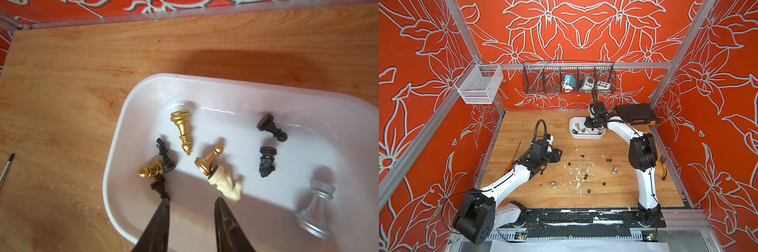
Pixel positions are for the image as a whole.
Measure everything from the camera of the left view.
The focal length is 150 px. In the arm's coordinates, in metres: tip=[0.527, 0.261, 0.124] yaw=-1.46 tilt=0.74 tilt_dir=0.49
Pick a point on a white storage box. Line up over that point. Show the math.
White storage box: at (115, 154)
Spot straight below the gripper: (215, 185)
Gap right in the picture ~ -0.108 m
Gap up in the picture ~ 0.032 m
Picture right, in the arm's axes = (cos(yaw), sin(yaw)) = (cos(-1.46), sin(-1.46)) = (0.111, -0.994)
Picture up, in the arm's axes = (-sin(yaw), cos(yaw)) = (0.994, 0.111)
Move = gap right * picture right + gap up * picture up = -0.108 * (0.111, -0.994) + 0.032 * (0.994, 0.111) = (0.020, 0.111) m
New position = tip + move = (0.527, 0.261) + (0.020, 0.111) = (0.547, 0.372) m
Distance to move = sqrt(0.020**2 + 0.111**2) = 0.113 m
Lined up before the move (within 0.02 m)? 0.113 >= 0.02, so no
